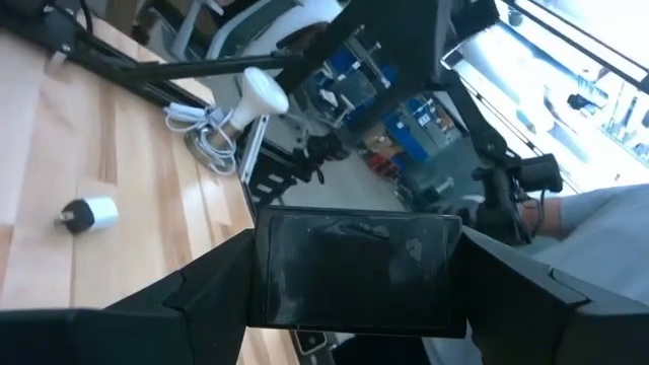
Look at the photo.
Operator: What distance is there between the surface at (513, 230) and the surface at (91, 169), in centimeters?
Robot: 55 centimeters.
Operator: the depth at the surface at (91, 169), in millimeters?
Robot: 380 millimeters.
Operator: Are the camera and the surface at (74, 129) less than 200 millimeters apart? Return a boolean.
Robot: False
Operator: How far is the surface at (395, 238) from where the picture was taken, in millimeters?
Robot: 99 millimeters.
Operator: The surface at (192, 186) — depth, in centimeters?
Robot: 51 centimeters.
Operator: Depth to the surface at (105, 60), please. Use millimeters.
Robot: 491 millimeters.
